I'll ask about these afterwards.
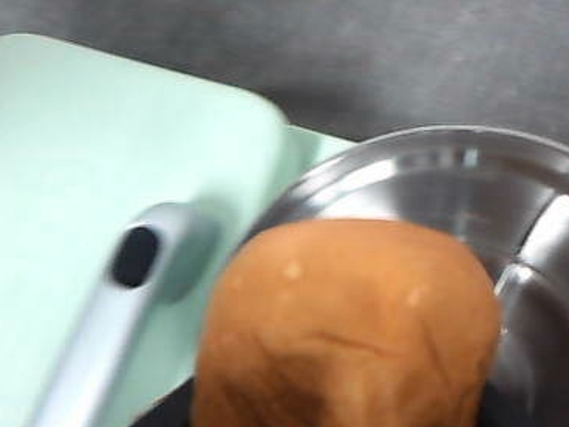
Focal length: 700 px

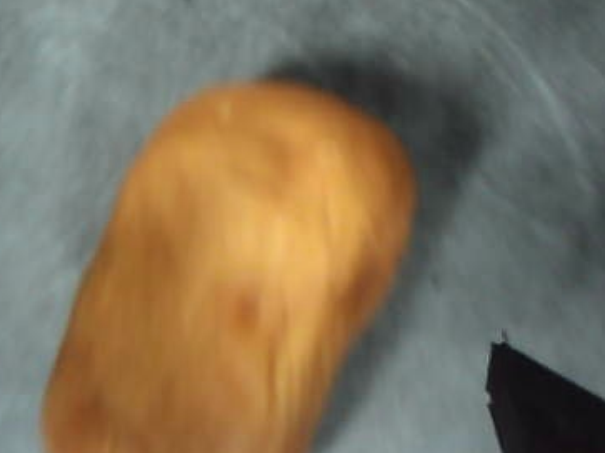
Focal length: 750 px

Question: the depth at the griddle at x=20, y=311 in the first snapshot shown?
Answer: 11.3 in.

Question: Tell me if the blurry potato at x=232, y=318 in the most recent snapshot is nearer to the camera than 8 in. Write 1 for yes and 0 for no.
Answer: 1

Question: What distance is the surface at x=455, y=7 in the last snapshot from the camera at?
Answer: 5.9 in.

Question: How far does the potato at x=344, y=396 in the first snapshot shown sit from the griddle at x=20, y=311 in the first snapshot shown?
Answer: 9.2 in.

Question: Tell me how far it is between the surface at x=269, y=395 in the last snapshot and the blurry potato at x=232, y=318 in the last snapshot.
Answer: 0.5 in.

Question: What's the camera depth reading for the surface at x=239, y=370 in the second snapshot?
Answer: 4.5 in.

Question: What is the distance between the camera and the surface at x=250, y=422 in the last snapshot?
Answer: 4.5 in.

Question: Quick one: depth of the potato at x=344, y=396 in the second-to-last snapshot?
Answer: 3.3 in.

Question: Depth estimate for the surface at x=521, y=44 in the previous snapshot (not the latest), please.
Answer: 14.9 in.

